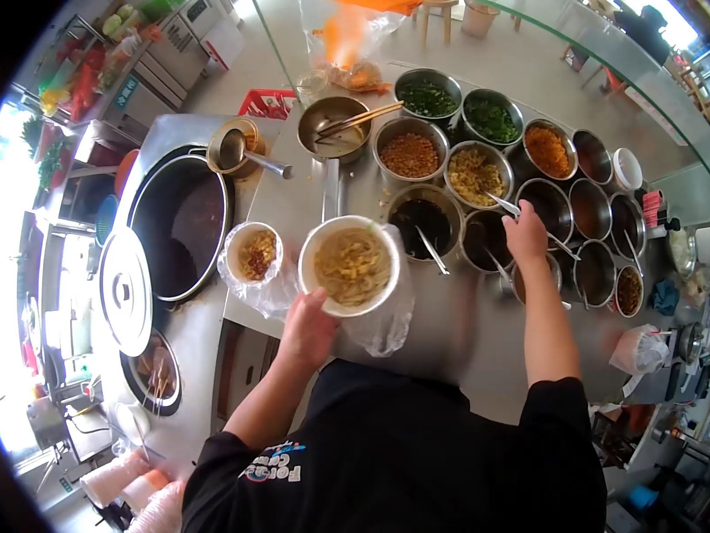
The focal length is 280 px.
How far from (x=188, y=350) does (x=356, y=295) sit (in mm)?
564

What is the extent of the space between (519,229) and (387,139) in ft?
1.141

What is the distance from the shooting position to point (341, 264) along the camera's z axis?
0.377m

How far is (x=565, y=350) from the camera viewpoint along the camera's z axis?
29.5 cm

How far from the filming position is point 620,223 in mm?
482

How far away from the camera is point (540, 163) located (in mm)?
544

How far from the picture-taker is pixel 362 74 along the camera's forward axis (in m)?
0.569

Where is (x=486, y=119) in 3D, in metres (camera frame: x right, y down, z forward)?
(0.298, -0.349, 0.524)

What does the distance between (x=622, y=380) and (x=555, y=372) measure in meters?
0.588

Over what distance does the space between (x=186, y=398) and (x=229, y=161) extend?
27.23 inches

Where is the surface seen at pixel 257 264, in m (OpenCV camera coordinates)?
(-0.197, -0.005, 0.531)

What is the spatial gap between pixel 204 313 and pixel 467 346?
0.731 metres

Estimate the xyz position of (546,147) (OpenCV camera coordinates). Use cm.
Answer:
(46.0, -30.0, 50.7)

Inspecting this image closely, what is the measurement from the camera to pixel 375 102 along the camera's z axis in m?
0.637

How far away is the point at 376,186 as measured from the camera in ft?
2.149

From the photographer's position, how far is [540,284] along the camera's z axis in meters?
0.350

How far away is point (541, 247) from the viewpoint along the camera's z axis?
37.7cm

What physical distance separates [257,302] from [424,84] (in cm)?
62.0
